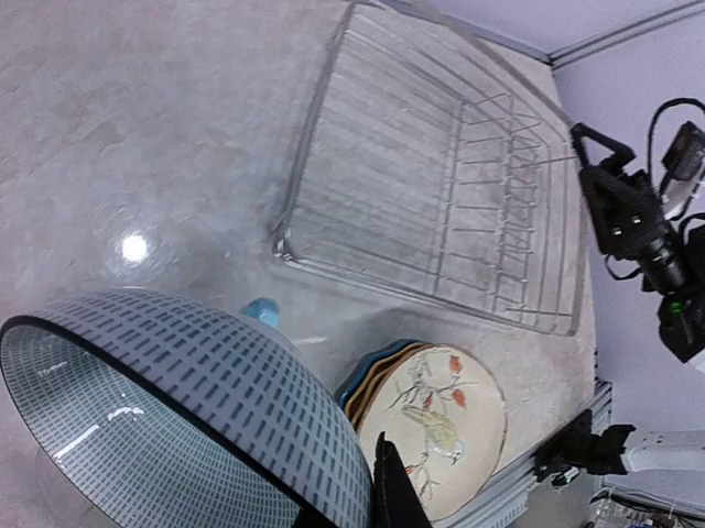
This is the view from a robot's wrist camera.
Find the real distance, not the image one, between the surface at (477, 282) and the surface at (553, 480).
=> Roughly 45.5 centimeters
Compute the depth of the surface at (553, 480) in camera coordinates.
=> Roughly 59.9 centimeters
Depth estimate for the surface at (373, 279), please.
=> Roughly 42.9 centimeters
